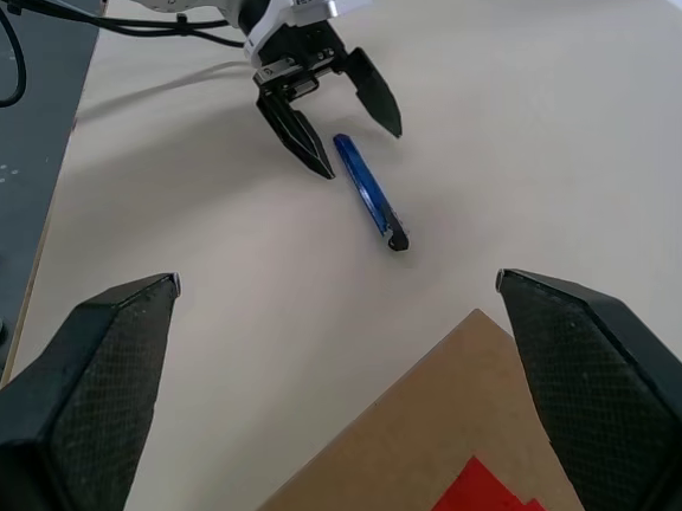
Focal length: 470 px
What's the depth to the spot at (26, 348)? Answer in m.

0.230

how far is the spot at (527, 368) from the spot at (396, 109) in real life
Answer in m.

0.286

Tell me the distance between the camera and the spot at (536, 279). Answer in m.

0.092

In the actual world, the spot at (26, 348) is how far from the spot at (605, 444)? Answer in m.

0.257

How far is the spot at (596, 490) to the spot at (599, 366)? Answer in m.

0.019

